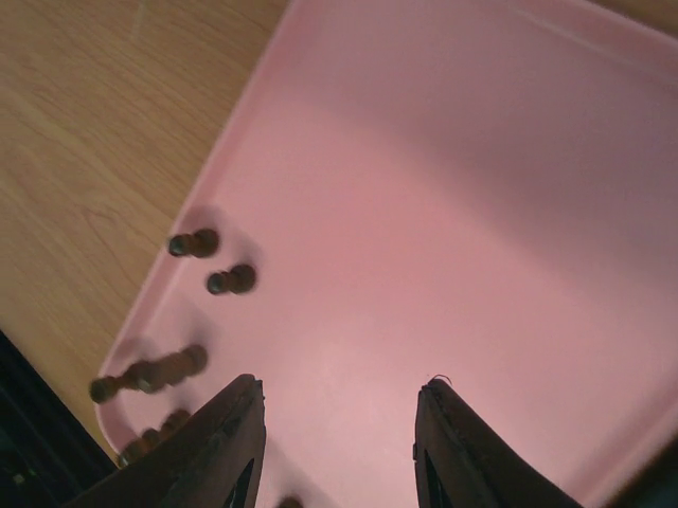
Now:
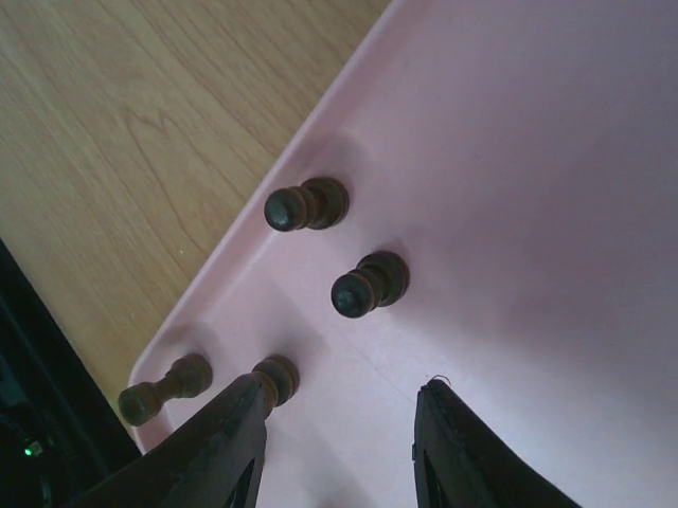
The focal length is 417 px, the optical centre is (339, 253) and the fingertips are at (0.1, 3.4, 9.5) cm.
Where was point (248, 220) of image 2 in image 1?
[164, 260]
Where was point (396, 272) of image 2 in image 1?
[243, 270]
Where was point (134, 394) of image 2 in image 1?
[100, 381]
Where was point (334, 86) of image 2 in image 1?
[200, 177]
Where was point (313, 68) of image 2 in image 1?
[193, 171]
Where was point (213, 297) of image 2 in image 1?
[149, 316]
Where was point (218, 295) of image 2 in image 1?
[152, 314]
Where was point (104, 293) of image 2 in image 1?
[74, 337]
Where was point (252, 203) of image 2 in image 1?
[164, 249]
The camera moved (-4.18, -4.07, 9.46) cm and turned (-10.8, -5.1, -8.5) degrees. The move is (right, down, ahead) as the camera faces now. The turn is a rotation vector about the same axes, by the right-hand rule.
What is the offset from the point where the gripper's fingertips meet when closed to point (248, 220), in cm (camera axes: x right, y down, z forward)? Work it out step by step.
Match in image 1: (164, 260)
Lens distortion: small
With the camera's turn undone = (164, 260) rotated by (10.8, 5.1, 8.5) degrees = (210, 159)
Parallax in y = 159 − 220 = -61 px
Pixels from centre = 159 − 253 = -94 px
Depth = (focal length × move down − pixels from centre × move ahead) / parallax = (417 × (-4.07) − (-94) × 9.46) / (-61) = (-1697.19 − (-889.24)) / (-61) = -807.95 / (-61) = 13.2 cm
Right of the camera = (x − centre x) × depth / focal length = (248 − 339) × 13.2 / 417 = -2.9 cm
Down from the camera = (y − centre y) × depth / focal length = (220 − 253) × 13.2 / 417 = -1.0 cm
From the fingertips = (right, down, depth) − fingertips = (-2.9, -1.0, 13.2) − (0.1, 3.4, 9.5) = (-3.0, -4.4, 3.7) cm
Between the fingers? no
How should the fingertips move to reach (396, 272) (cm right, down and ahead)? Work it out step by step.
Match in image 1: (243, 270)
Lens distortion: small
With the camera's turn undone = (243, 270) rotated by (10.8, 5.1, 8.5) degrees = (285, 180)
Parallax in x = 285 − 396 = -111 px
Pixels from centre = 285 − 339 = -54 px
Depth = (focal length × move right − pixels from centre × move ahead) / parallax = (417 × (-4.18) − (-54) × 9.46) / (-111) = (-1743.06 − (-510.84)) / (-111) = -1232.22 / (-111) = 11.1 cm
Right of the camera = (x − centre x) × depth / focal length = (396 − 339) × 11.1 / 417 = 1.5 cm
Down from the camera = (y − centre y) × depth / focal length = (272 − 253) × 11.1 / 417 = 0.5 cm
From the fingertips = (right, down, depth) − fingertips = (1.5, 0.5, 11.1) − (0.1, 3.4, 9.5) = (1.4, -2.9, 1.6) cm
Between the fingers? no
